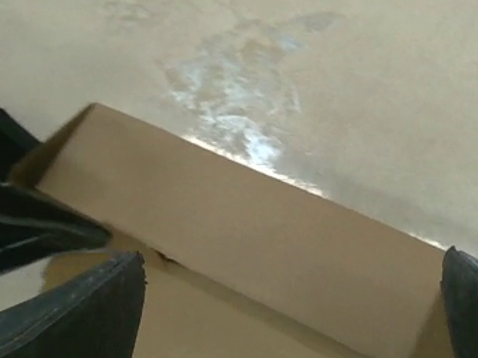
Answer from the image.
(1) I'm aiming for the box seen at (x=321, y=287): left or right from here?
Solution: right
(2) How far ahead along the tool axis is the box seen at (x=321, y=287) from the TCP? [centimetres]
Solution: 2.1 centimeters
